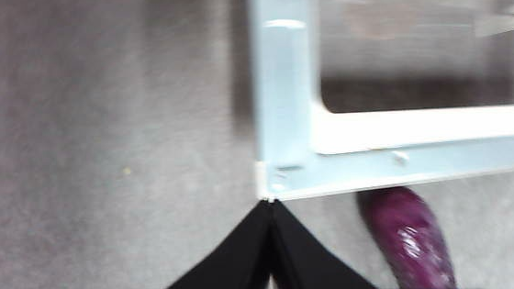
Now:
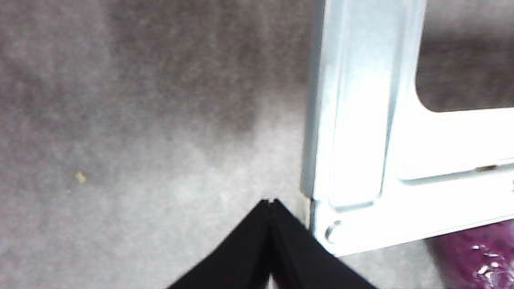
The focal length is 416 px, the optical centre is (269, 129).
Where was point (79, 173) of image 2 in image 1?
[126, 168]
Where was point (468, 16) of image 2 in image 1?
[367, 66]
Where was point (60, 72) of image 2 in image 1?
[117, 106]
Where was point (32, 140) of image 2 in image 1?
[100, 147]
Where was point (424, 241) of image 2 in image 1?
[367, 228]
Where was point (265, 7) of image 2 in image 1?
[235, 65]
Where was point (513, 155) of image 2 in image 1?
[393, 140]
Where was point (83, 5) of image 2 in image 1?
[131, 67]
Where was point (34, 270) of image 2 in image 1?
[95, 235]
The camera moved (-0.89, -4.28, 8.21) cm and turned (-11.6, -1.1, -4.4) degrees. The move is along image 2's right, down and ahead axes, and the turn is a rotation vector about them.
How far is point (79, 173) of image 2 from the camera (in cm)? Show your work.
Match in image 1: (126, 168)
Lens distortion: small
Corrected for the turn = (126, 168) rotated by (11.6, 1.1, 4.4) degrees = (135, 73)
Shift in y = 73 - 173 = -100 px
Pixels from centre = 73 - 129 = -56 px
Depth = (focal length * move down - pixels from centre * move ahead) / shift = (416 * (-4.28) - (-56) * 8.21) / (-100) = (-1780.48 - (-459.76)) / (-100) = -1320.72 / (-100) = 13.2 cm
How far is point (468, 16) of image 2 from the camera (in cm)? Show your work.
Match in image 1: (367, 66)
Lens distortion: small
Corrected for the turn = (367, 66) rotated by (11.6, 1.1, 4.4) degrees = (389, -16)
Shift in x = 389 - 468 = -79 px
Pixels from centre = 389 - 269 = 120 px
Depth = (focal length * move right - pixels from centre * move ahead) / shift = (416 * (-0.89) - 120 * 8.21) / (-79) = (-370.24 - 985.2) / (-79) = -1355.44 / (-79) = 17.2 cm
